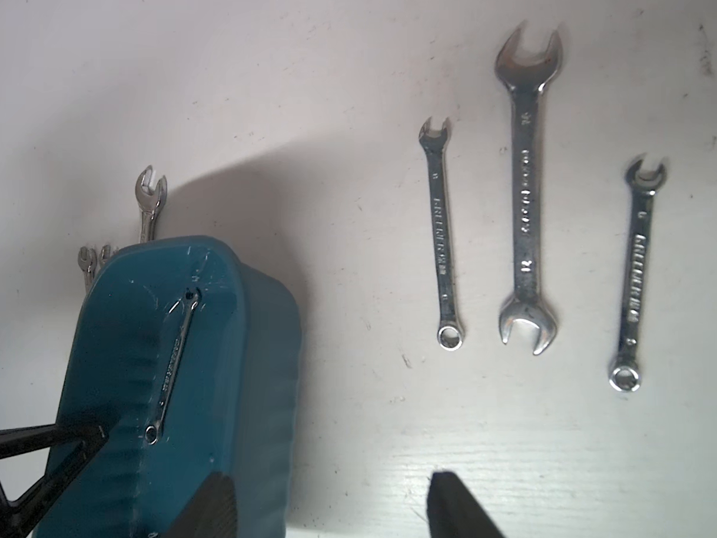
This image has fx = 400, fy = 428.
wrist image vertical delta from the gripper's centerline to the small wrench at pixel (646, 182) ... up by 0.039m
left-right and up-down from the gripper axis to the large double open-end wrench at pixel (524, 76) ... right by 0.096m / up by 0.078m
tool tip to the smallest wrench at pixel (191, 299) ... 0.230m
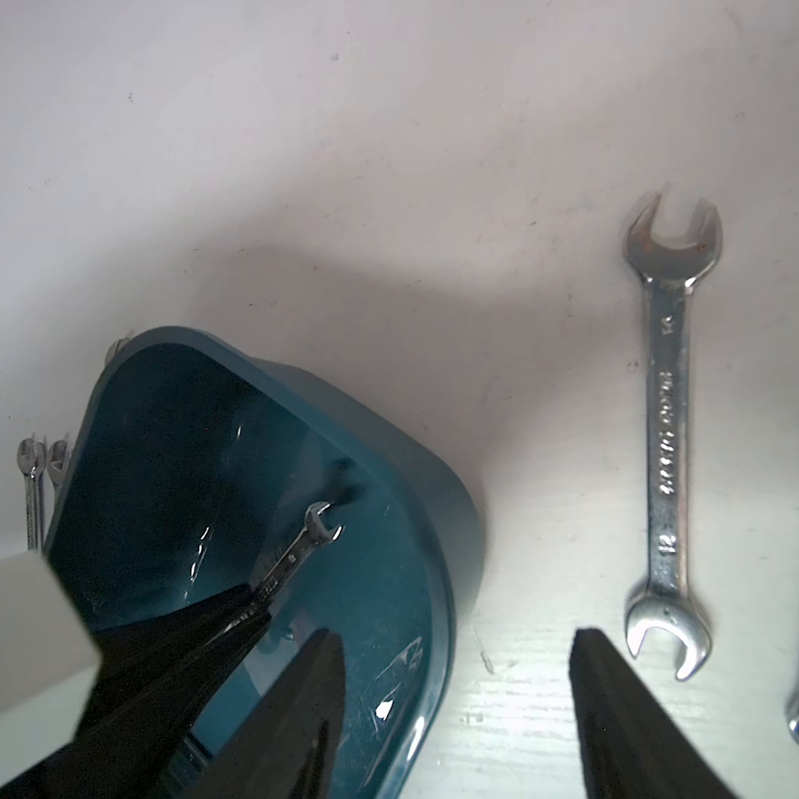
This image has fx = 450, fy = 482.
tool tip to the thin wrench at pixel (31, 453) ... 0.351m
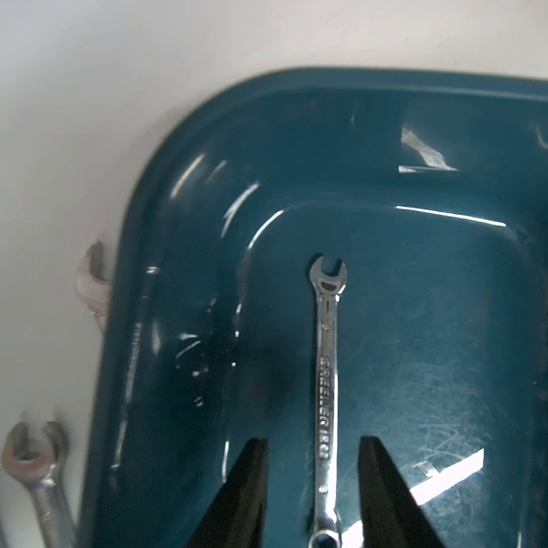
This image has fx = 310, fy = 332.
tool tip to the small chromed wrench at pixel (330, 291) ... 0.060m
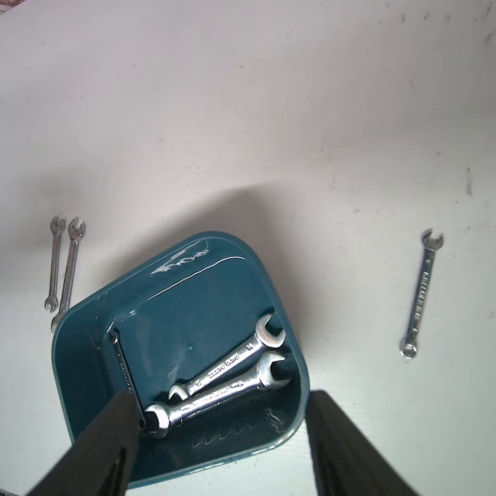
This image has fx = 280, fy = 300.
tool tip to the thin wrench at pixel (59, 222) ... 0.374m
